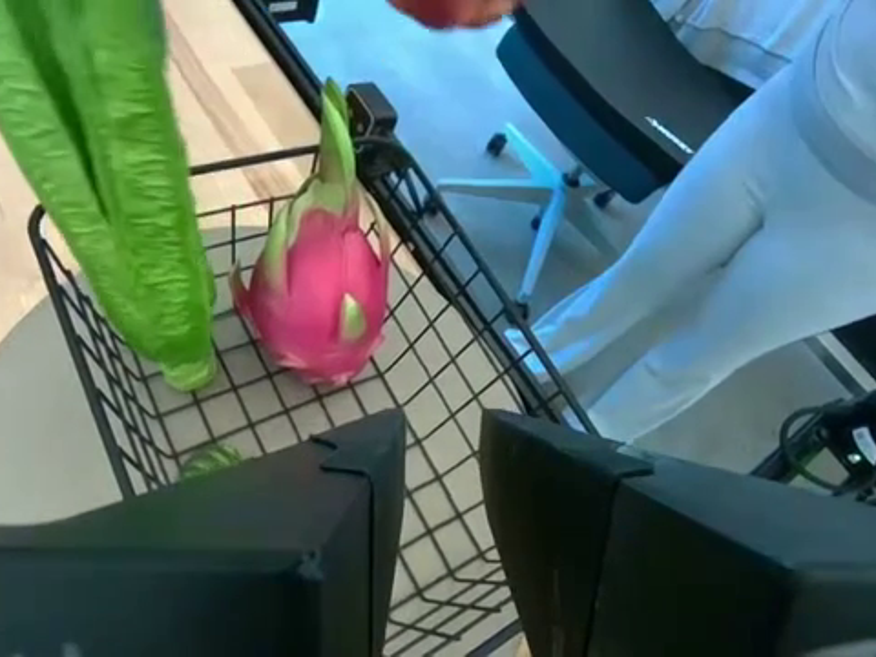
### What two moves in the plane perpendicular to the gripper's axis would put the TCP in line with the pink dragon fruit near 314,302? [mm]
left by 55 millimetres, down by 46 millimetres

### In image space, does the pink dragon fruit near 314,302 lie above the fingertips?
yes

